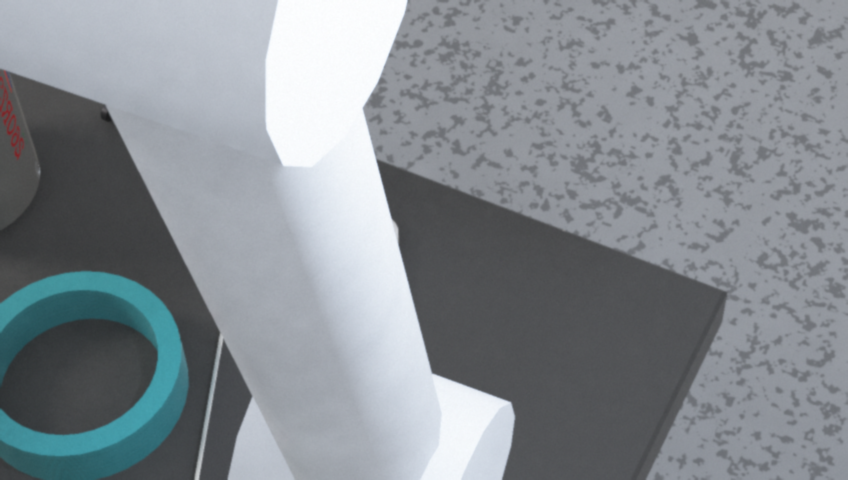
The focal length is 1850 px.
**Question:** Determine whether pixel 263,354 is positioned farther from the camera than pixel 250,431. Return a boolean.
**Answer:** False

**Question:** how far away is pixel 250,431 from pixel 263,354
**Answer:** 4.9in

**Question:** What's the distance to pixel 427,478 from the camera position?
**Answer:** 22.4in

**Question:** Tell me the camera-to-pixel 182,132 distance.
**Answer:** 14.2in

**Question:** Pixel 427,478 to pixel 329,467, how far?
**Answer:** 1.7in

